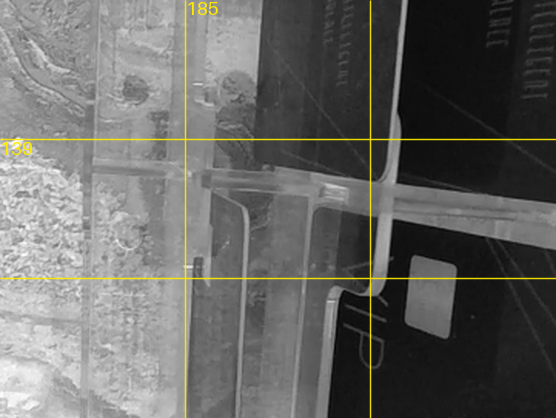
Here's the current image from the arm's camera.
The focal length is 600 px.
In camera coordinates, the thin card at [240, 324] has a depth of 153 mm.
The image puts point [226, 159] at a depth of 153 mm.
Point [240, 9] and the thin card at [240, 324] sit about 79 mm from each other.
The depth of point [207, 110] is 152 mm.
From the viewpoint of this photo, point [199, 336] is 157 mm away.
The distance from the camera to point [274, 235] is 151 mm.
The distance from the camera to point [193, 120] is 152 mm.
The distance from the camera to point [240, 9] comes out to 150 mm.
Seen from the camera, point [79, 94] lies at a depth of 148 mm.
